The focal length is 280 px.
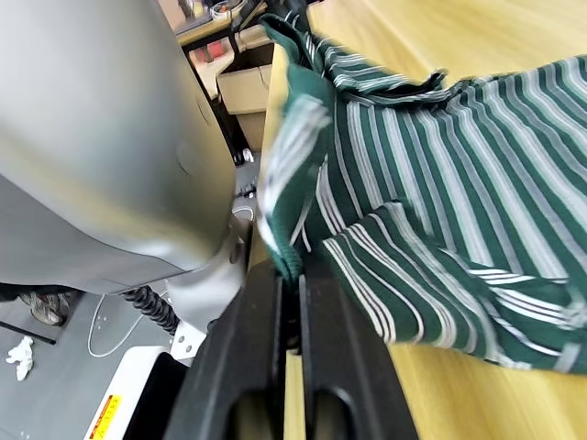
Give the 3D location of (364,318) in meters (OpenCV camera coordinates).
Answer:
(0.017, 0.020, 0.066)

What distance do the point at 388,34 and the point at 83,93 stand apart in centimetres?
54.2

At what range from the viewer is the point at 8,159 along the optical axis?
4.43 inches

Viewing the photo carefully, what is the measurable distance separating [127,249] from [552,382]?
0.794ft

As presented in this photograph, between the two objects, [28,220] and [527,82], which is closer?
[28,220]

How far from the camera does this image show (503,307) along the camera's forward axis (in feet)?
0.516

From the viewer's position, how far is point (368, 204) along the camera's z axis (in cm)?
23.8

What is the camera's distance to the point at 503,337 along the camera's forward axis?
15.2cm

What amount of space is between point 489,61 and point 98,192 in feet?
1.391

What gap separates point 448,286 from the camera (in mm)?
166

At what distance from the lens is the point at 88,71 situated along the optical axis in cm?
13.2

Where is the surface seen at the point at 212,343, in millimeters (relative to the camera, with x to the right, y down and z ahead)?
(-19, 24, 63)

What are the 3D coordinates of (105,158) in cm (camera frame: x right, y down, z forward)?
(-9.4, -3.9, 13.8)

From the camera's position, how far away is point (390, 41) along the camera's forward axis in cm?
47.4

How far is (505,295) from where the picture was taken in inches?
6.33

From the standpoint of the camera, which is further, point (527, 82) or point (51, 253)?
point (527, 82)

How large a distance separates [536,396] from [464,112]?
249 mm

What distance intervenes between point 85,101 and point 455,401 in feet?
0.786

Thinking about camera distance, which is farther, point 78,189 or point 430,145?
point 430,145

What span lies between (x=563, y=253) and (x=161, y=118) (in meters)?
0.257

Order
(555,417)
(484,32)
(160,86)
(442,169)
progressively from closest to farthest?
(555,417) → (160,86) → (442,169) → (484,32)

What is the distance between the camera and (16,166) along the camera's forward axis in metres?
0.115

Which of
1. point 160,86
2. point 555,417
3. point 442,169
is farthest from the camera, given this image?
point 442,169
